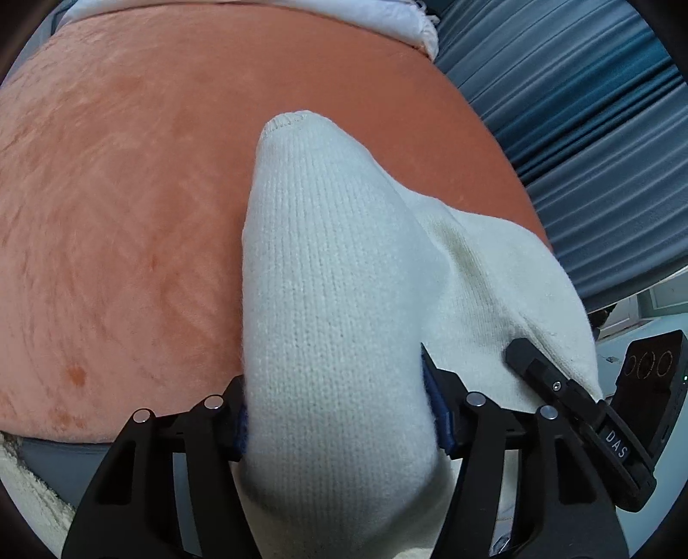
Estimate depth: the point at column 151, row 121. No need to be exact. approximately 22 centimetres
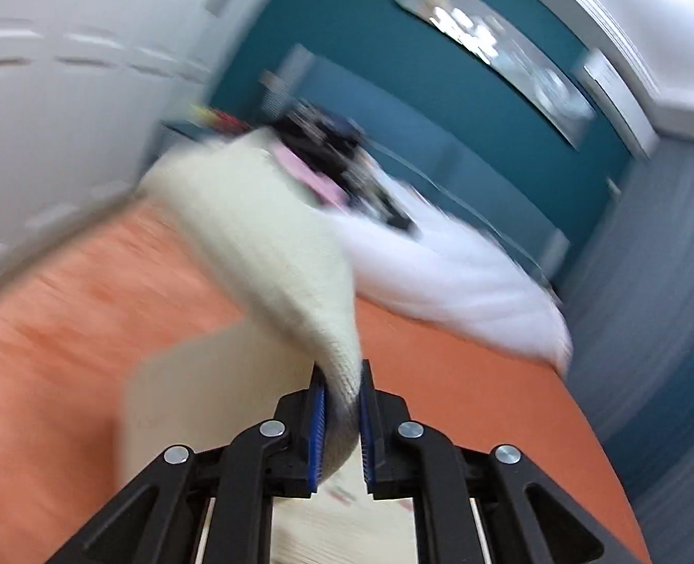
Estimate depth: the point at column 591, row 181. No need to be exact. approximately 165 centimetres
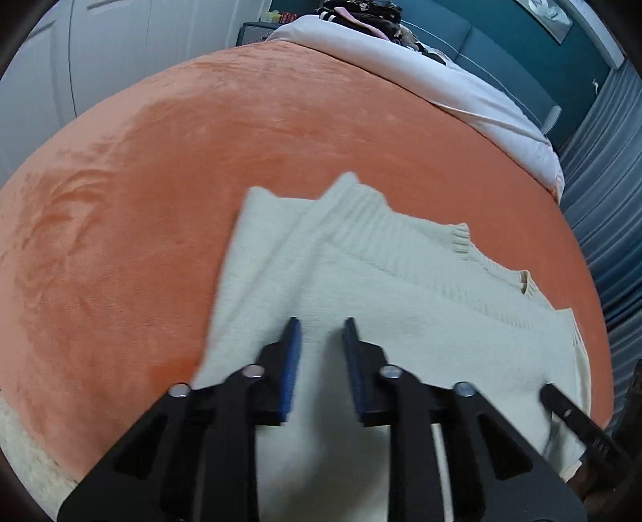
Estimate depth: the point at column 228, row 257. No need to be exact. approximately 15 centimetres
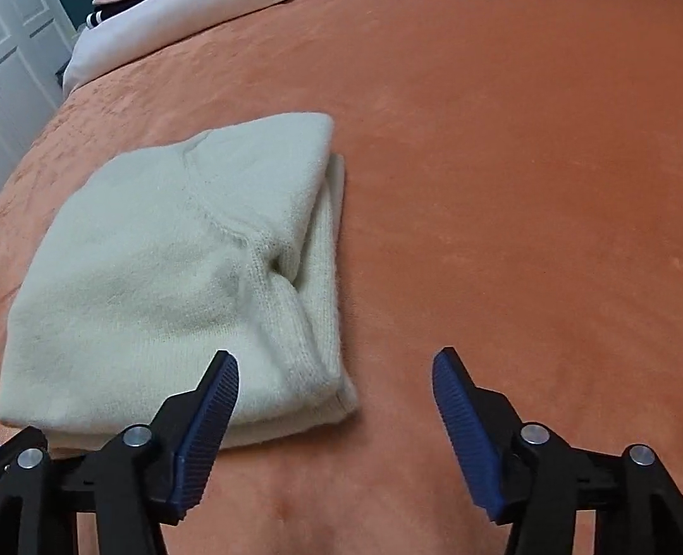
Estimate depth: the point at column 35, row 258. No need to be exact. approximately 22 centimetres
